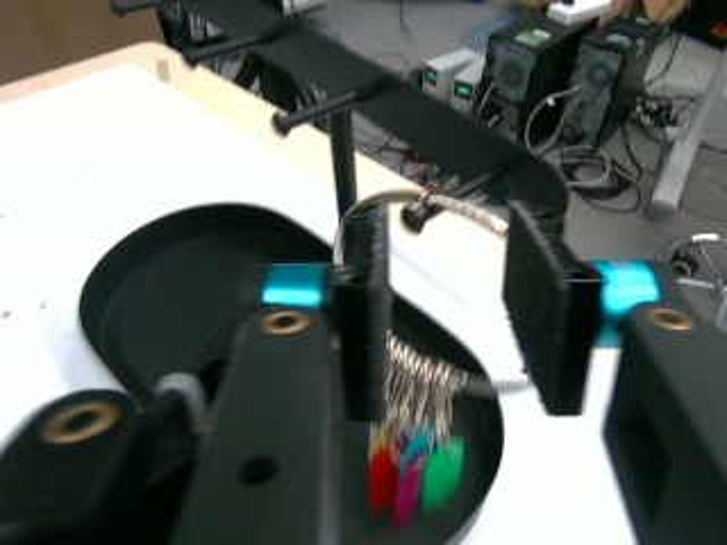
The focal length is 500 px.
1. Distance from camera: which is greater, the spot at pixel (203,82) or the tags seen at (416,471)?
the spot at pixel (203,82)
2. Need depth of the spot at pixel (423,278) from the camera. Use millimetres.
370 millimetres
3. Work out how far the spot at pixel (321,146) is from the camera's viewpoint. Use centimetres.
50.5 centimetres
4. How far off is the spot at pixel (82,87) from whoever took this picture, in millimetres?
581 millimetres
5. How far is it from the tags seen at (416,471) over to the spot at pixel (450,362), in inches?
3.7 inches
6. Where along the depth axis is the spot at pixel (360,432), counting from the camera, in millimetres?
284 millimetres
